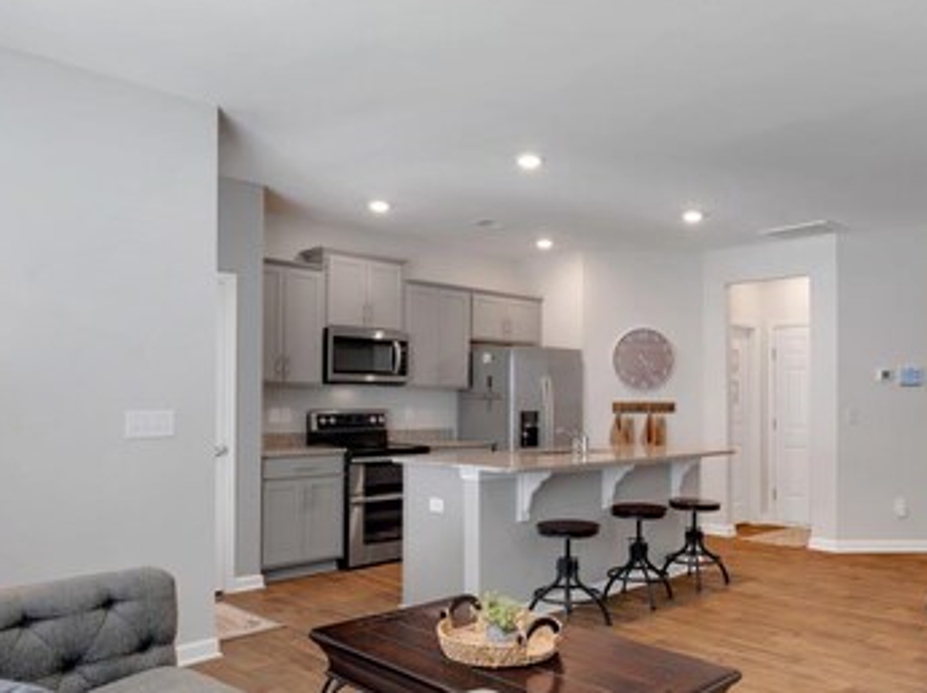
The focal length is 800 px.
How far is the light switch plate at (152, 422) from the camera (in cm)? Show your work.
Opposite edges: (123, 424), (175, 423)
True size ~ 23.4 cm
Size in pixels = sqrt((175 - 123)**2 + (424 - 423)**2) = 52 px
Depth = focal length * true size / size in pixels = 800 * 23.4 / 52 = 360.0 cm
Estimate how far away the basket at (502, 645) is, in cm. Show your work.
Opposite edges: (434, 630), (562, 639)
True size ~ 37.4 cm
Size in pixels = sqrt((562 - 434)**2 + (639 - 630)**2) = 128 px
Depth = focal length * true size / size in pixels = 800 * 37.4 / 128 = 233.8 cm
